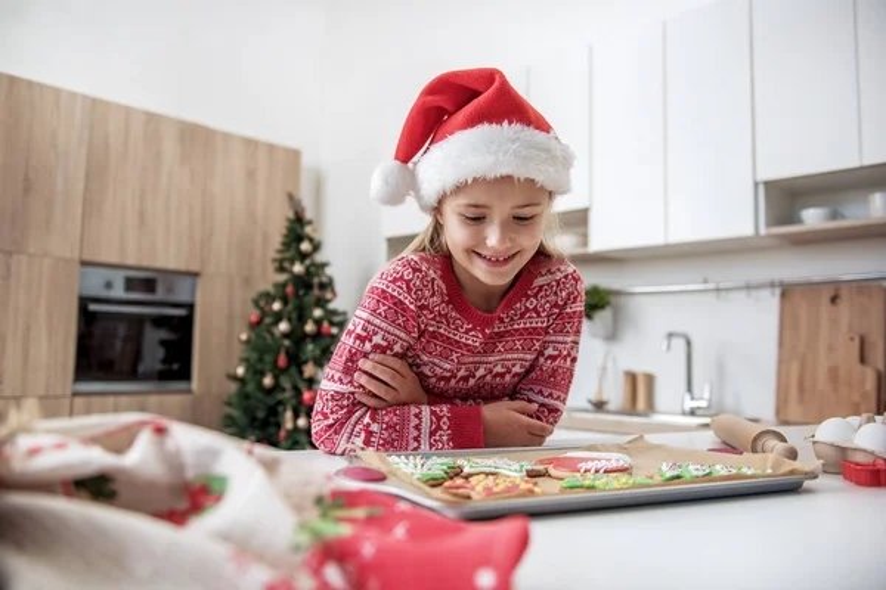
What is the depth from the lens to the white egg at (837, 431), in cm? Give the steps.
Opposite edges: (816, 429), (856, 430)
True size across the line of sight ≈ 5.9 cm
Apparent size = √((856 - 816)² + (430 - 429)²) = 40 px
Focal length ≈ 710 px
Depth = focal length × true size / apparent size = 710 × 5.9 / 40 = 104.7 cm
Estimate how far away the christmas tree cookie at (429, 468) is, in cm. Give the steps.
Opposite edges: (389, 463), (462, 466)
True size across the line of sight ≈ 8.1 cm
Apparent size = √((462 - 389)² + (466 - 463)²) = 73 px
Depth = focal length × true size / apparent size = 710 × 8.1 / 73 = 78.8 cm
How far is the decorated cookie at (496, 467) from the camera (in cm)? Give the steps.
Opposite edges: (458, 465), (546, 468)
True size across the line of sight ≈ 10.2 cm
Apparent size = √((546 - 458)² + (468 - 465)²) = 88 px
Depth = focal length × true size / apparent size = 710 × 10.2 / 88 = 82.3 cm
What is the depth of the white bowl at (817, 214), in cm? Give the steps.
Opposite edges: (799, 217), (835, 211)
True size across the line of sight ≈ 12.8 cm
Apparent size = √((835 - 799)² + (217 - 211)²) = 36 px
Depth = focal length × true size / apparent size = 710 × 12.8 / 36 = 252.4 cm
